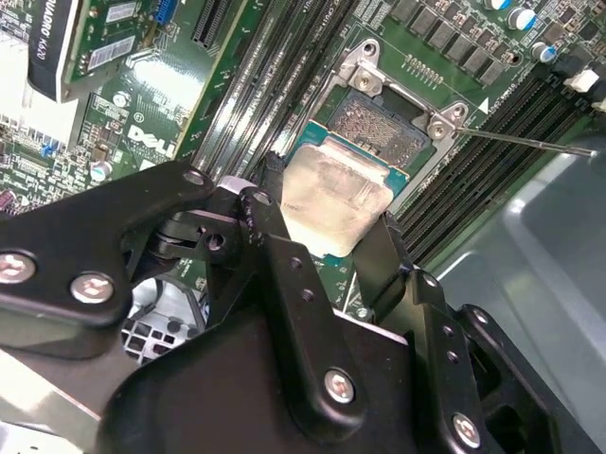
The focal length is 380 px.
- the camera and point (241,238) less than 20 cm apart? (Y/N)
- Y
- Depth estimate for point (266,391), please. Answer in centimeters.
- 6.2 cm
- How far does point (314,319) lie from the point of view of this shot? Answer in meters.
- 0.073 m
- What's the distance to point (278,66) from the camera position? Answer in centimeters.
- 17.6 cm
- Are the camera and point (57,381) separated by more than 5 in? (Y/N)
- N
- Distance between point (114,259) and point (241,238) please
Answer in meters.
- 0.041 m
